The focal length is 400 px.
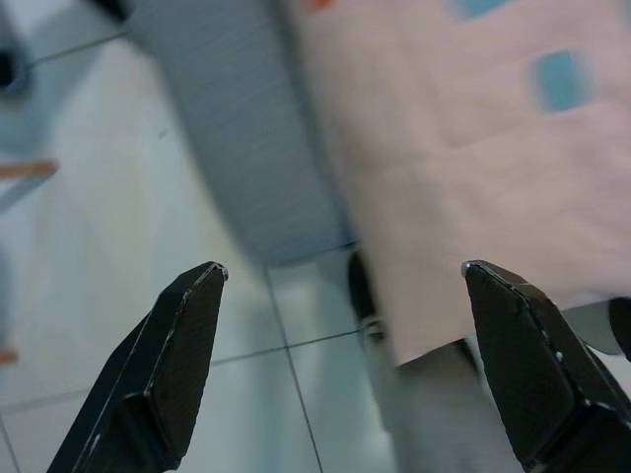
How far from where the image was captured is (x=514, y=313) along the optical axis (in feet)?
0.283

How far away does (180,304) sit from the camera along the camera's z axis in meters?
0.083

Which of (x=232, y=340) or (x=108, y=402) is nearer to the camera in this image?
(x=108, y=402)

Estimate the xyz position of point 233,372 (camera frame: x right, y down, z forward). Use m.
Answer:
(-0.137, 0.222, 0.646)

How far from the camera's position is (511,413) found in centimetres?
8.7

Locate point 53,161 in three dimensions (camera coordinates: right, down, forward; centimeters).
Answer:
(-41.2, -11.6, 62.2)

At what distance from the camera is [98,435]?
6.1 centimetres

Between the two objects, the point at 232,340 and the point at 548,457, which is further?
the point at 232,340

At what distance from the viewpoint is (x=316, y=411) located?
0.640m

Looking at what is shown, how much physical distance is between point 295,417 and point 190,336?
2.035 feet

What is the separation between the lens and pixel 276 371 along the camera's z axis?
0.641 metres

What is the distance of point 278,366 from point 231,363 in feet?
0.252

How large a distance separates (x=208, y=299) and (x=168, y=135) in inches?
22.63

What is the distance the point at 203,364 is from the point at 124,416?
0.093 feet

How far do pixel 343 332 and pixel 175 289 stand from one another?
0.562m

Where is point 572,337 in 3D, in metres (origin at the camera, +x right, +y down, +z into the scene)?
(0.048, 0.019, 0.075)

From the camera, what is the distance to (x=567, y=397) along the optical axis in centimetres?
6.9

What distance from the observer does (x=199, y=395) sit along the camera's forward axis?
0.091 m

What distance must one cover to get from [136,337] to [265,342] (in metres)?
0.582

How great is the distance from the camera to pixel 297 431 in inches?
25.37
